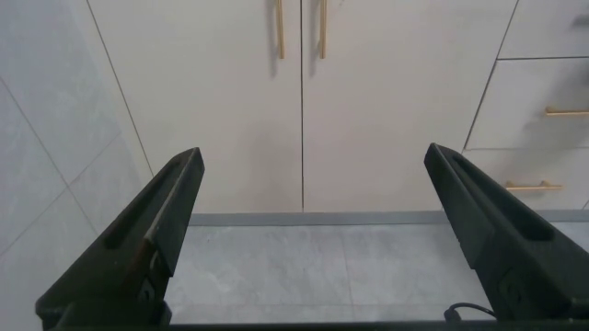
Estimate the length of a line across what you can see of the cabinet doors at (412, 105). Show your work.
Real size ≈ 37.8 cm
Edges: (303, 105), (478, 105)
Size in pixels = 478 - 303 = 175 px
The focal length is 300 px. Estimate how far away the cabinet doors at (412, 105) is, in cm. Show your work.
Distance = focal length × real size / size in pixels = 300 × 37.8 / 175 = 64.8 cm
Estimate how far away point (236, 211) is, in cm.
84.1
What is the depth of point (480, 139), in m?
0.688
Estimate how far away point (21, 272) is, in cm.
43.6
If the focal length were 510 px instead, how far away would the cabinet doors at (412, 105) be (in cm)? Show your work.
Distance = focal length × real size / size in pixels = 510 × 37.8 / 175 = 110.2 cm
